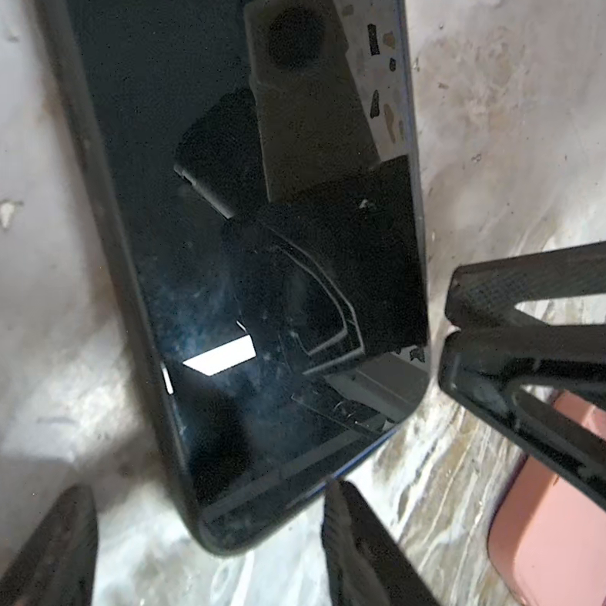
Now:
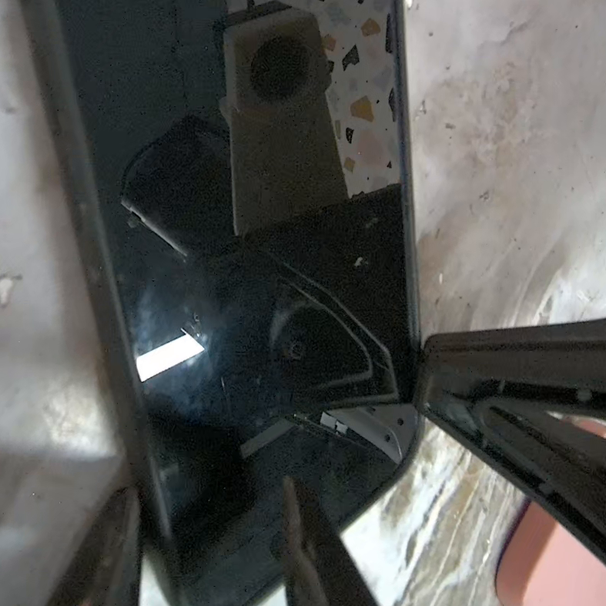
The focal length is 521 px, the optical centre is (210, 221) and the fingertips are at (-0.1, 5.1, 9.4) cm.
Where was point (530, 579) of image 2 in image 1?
[521, 541]
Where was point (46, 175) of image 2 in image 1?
[47, 105]
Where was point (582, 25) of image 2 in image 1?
out of view
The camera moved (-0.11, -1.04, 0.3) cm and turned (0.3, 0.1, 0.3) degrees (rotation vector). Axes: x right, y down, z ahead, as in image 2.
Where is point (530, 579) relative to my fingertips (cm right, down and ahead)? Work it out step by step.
Match in image 1: (521, 541)
Lens distortion: small
Corrected for the turn = (521, 541) rotated by (-0.3, -0.1, -0.3) degrees = (522, 543)
Disparity in y = 543 - 579 = -36 px
Pixels from centre = 543 - 221 = 322 px
Depth = (focal length × move down - pixels from centre × move ahead) / disparity = (521 × (-1.04) - 322 × 0.3) / (-36) = (-541.84 - 96.6) / (-36) = -638.44 / (-36) = 17.7 cm
Right of the camera ≈ 10.9 cm
Down from the camera ≈ 11.3 cm
From the fingertips = (right, down, depth) - fingertips = (10.9, 11.3, 17.7) - (-0.1, 5.1, 9.4) = (11.0, 6.2, 8.3) cm
Between the fingers? no
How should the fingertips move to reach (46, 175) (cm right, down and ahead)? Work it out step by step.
Match in image 1: (47, 105)
Lens distortion: small
Corrected for the turn = (47, 105) rotated by (-0.3, -0.1, -0.3) degrees = (46, 109)
Disparity in y = 109 - 175 = -66 px
Pixels from centre = 109 - 221 = -112 px
Depth = (focal length × move down - pixels from centre × move ahead) / disparity = (521 × (-1.04) - (-112) × 0.3) / (-66) = (-541.84 - (-33.6)) / (-66) = -508.24 / (-66) = 7.7 cm
Right of the camera = (x - centre x) × depth / focal length = (46 - 210) × 7.7 / 521 = -2.4 cm
Down from the camera = (y - centre y) × depth / focal length = (175 - 221) × 7.7 / 521 = -0.7 cm
From the fingertips = (right, down, depth) - fingertips = (-2.4, -0.7, 7.7) - (-0.1, 5.1, 9.4) = (-2.3, -5.8, -1.7) cm
Between the fingers? no
